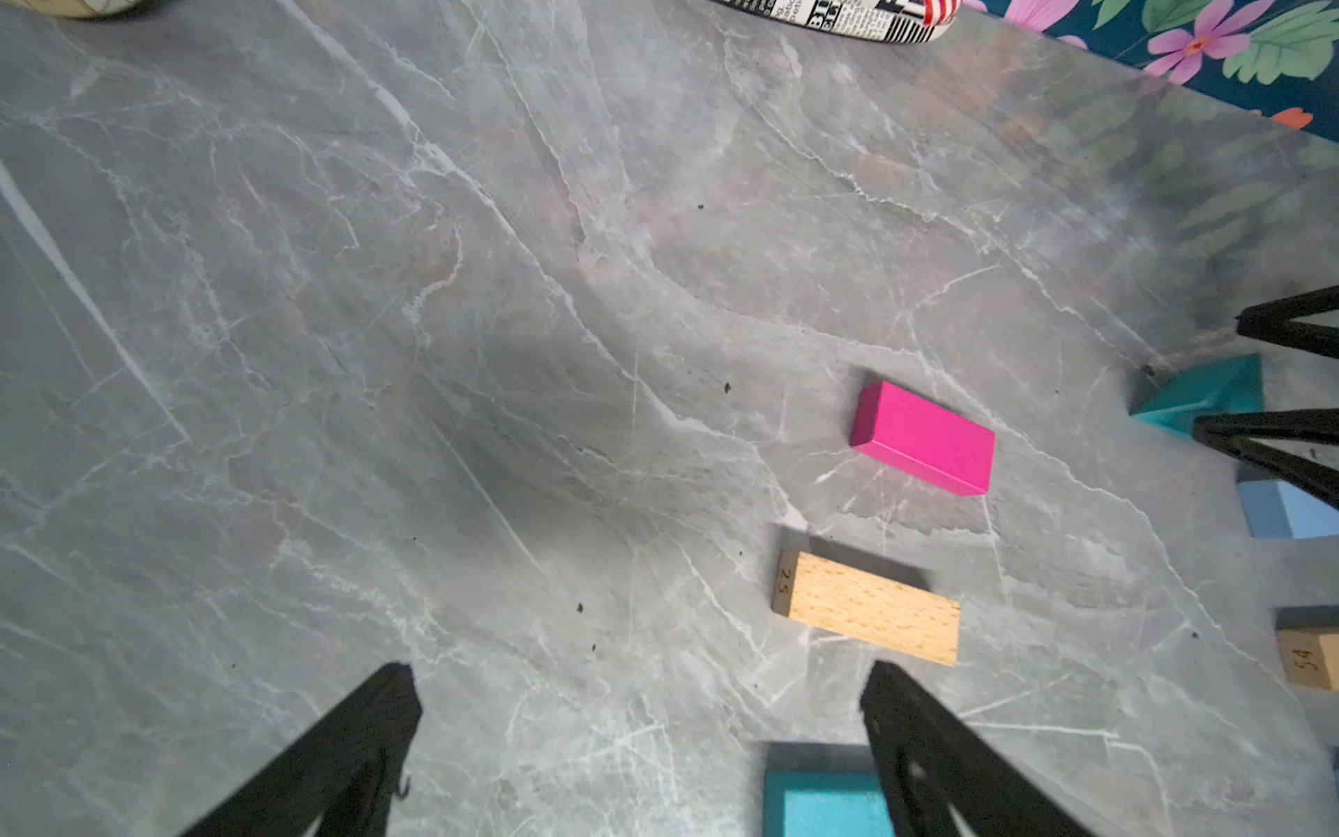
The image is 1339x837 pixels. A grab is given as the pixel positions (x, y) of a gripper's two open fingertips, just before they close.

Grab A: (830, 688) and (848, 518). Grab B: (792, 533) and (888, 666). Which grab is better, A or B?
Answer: A

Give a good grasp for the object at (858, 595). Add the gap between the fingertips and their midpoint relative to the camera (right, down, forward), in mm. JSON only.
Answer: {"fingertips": [[852, 668], [868, 546]], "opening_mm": 46, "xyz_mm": [87, 73, 196]}

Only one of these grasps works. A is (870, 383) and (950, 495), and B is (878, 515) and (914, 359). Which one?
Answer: B

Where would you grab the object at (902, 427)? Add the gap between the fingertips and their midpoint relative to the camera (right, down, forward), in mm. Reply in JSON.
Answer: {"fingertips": [[905, 497], [925, 391]], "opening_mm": 50, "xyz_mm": [122, 10, 218]}

